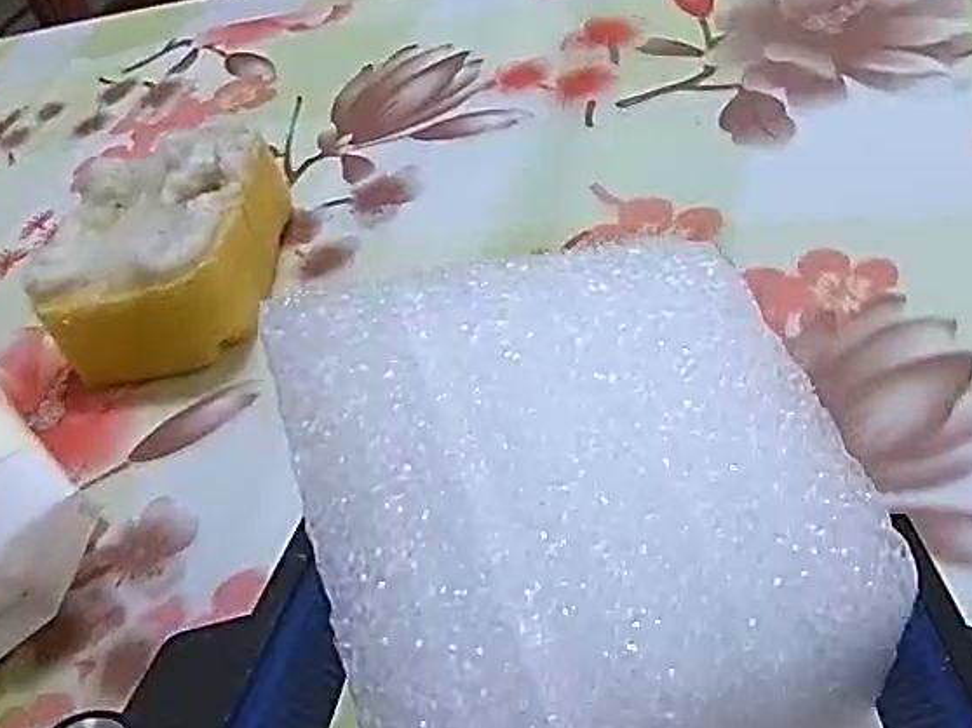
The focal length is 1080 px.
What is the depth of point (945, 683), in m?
0.08
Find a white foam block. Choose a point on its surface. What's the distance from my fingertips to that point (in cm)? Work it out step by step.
Where the fingertips would meet: pixel (608, 574), depth ~ 12.9 cm
White foam block: pixel (615, 575), depth ~ 9.4 cm
Ahead = object depth - fingertip depth = 9.4 - 12.9 = -3.5 cm
Right of the fingertips ~ 0.0 cm
Down from the fingertips ~ -1.0 cm
Distance = sqrt(ahead**2 + right**2 + down**2) = sqrt((-3.5)**2 + 0.0**2 + (-1.0)**2) = 3.6 cm
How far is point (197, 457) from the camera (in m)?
0.21
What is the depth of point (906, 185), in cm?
22.6
